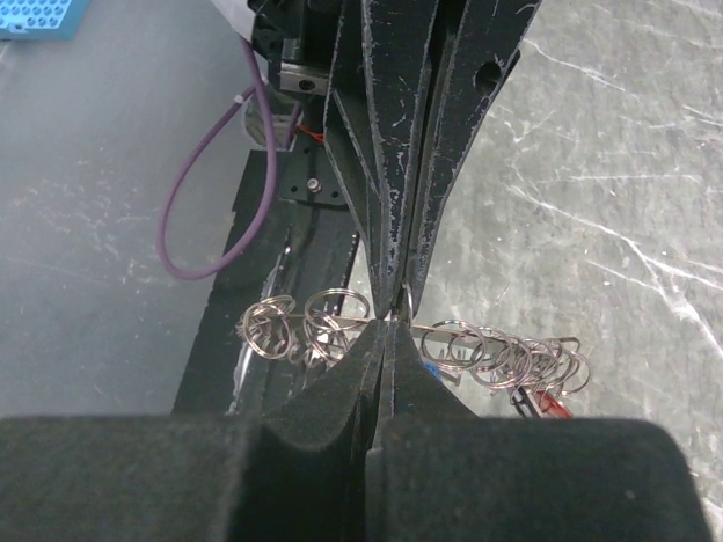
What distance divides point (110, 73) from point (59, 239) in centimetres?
19.9

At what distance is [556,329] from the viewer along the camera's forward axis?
371mm

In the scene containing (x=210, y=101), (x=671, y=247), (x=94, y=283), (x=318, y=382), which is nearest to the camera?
(x=318, y=382)

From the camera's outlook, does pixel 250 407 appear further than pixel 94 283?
No

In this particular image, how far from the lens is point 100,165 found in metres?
0.544

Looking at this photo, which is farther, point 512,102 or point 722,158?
point 512,102

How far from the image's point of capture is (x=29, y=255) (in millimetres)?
529

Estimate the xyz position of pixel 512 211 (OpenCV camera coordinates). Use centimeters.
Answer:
(12.7, -5.0, 41.0)

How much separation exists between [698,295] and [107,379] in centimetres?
48.9

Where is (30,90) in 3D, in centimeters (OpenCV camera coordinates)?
(-37.9, -20.7, 61.0)

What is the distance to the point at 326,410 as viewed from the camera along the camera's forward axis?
0.082 metres

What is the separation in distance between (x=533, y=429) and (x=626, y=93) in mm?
472

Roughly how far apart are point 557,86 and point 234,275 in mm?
334

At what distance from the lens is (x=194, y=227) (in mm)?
486

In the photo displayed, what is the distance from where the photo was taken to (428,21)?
0.128m

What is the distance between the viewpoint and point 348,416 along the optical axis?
0.079 meters

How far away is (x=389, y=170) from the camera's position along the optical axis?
5.72 inches

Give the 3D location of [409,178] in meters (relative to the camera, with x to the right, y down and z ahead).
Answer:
(0.014, -0.027, 0.147)

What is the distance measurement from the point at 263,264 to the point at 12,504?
0.425 metres

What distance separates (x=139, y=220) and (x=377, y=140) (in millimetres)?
423

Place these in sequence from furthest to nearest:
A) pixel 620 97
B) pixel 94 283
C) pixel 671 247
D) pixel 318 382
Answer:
pixel 94 283, pixel 620 97, pixel 671 247, pixel 318 382

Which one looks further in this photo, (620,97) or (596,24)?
(596,24)

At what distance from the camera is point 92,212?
525 mm
